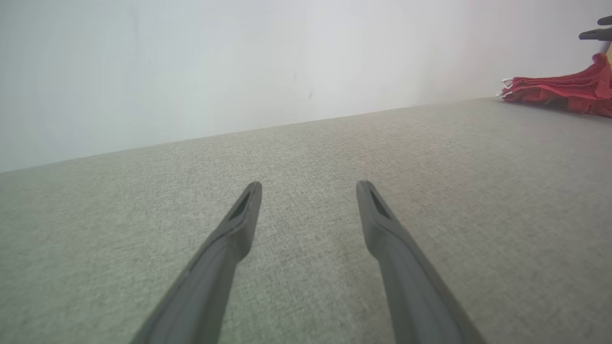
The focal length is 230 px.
Operator: Checking: how far is the surface at (156, 58) from the surface at (136, 124)?
A: 17.4 centimetres B: 11.3 centimetres
Robot: B
Operator: Checking: how far is the surface at (142, 19) from the surface at (513, 44)?
A: 148.2 centimetres B: 94.8 centimetres C: 231.6 centimetres
Robot: B
Operator: Checking: how far is the surface at (322, 17) from the surface at (210, 114)?
A: 26.9 centimetres B: 12.7 centimetres
Robot: A
Operator: Is the surface at (210, 114) nearer the camera than the surface at (300, 109), or is it the reverse?
A: the surface at (210, 114) B: the surface at (300, 109)
Robot: A
Operator: Which is nearest the camera out of the surface at (322, 17) and the surface at (156, 58)?
A: the surface at (156, 58) B: the surface at (322, 17)
Robot: A
Operator: From this vantage point, how far off is the surface at (136, 124)?
A: 38.0 centimetres B: 67.1 centimetres
Robot: A
Operator: Which is closer to where the photo was taken from, the surface at (513, 44) or the surface at (142, 19)?
A: the surface at (142, 19) B: the surface at (513, 44)
Robot: A
